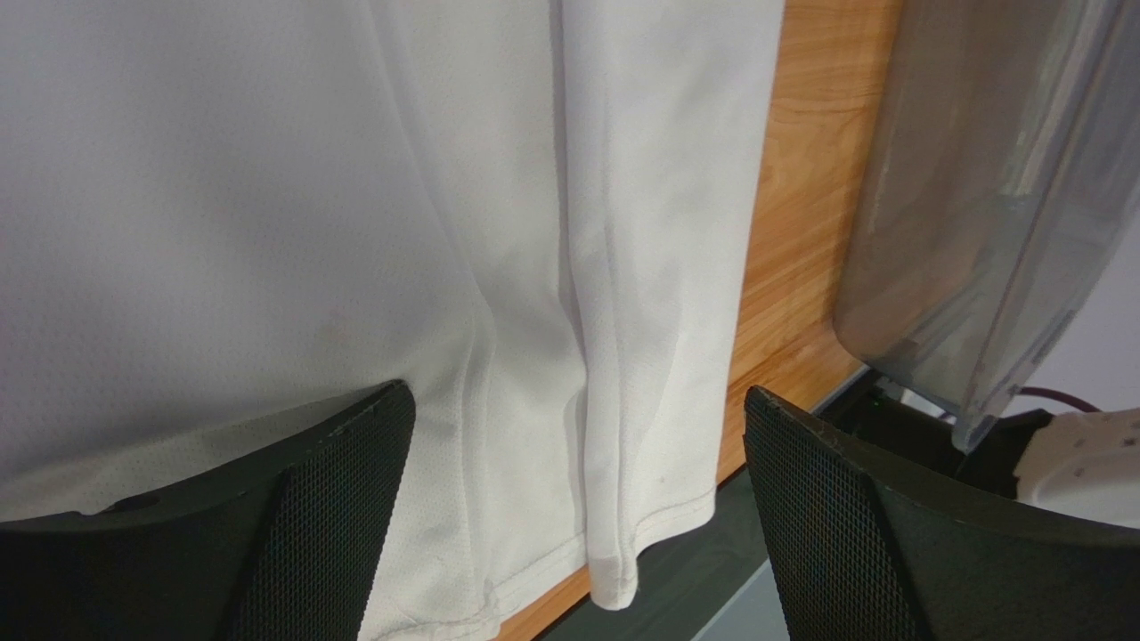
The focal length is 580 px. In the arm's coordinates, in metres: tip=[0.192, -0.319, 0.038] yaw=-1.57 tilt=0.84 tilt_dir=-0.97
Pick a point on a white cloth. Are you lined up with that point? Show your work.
White cloth: at (346, 194)
Going straight down, the gripper lands at: (499, 353)
Offset right in the picture ≈ -0.039 m
Offset up in the picture ≈ 0.053 m
Picture right, in the arm's axes = (cos(yaw), sin(yaw)) = (cos(-1.57), sin(-1.57)) = (0.001, -1.000)
Picture up, in the arm's axes = (-sin(yaw), cos(yaw)) = (1.000, 0.001)
Move = offset right × picture right + offset up × picture up = -0.039 × (0.001, -1.000) + 0.053 × (1.000, 0.001) = (0.053, 0.039) m
Target = tip + move = (0.192, -0.319) + (0.053, 0.039) = (0.245, -0.280) m
Distance to move = √(0.053² + 0.039²) = 0.066 m
Lined up (within 0.02 m)? 0.066 ≥ 0.02, so no
